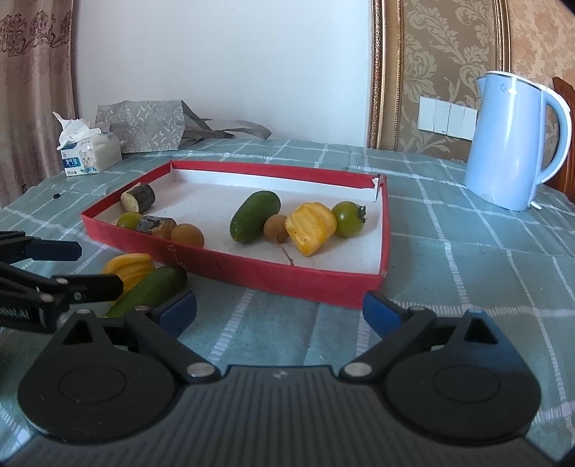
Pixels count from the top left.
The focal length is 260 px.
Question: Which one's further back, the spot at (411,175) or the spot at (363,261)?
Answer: the spot at (411,175)

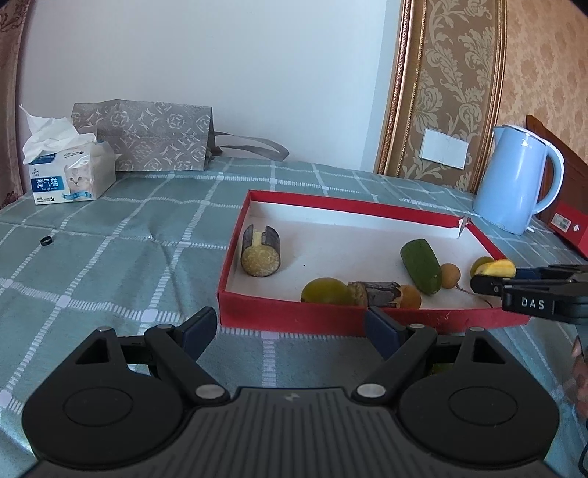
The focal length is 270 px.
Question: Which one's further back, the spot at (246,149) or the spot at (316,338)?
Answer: the spot at (246,149)

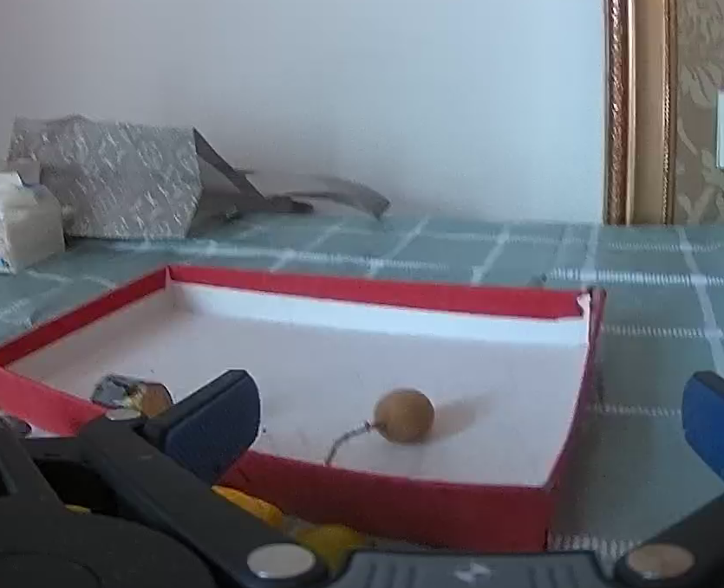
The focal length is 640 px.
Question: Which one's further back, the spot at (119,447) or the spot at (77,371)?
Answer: the spot at (77,371)

